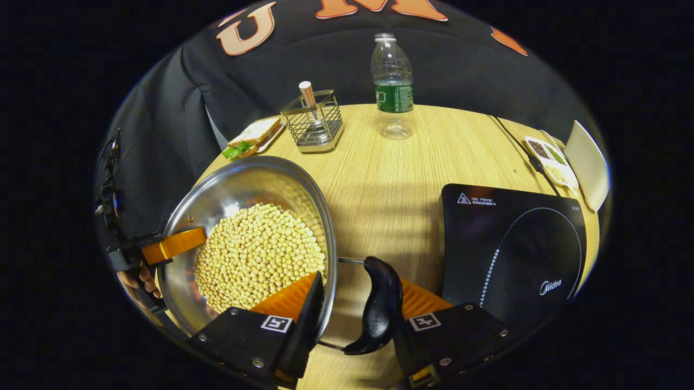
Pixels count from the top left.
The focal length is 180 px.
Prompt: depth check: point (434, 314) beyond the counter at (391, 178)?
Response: No.

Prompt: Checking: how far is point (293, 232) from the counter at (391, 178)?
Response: Roughly 146 mm.

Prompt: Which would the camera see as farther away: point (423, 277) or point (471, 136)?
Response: Point (471, 136).

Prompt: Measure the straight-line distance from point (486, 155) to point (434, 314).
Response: Roughly 302 mm.

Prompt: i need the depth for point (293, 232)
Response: Roughly 180 mm.

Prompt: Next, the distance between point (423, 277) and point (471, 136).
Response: Roughly 316 mm.

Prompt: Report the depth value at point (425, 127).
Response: Roughly 299 mm.

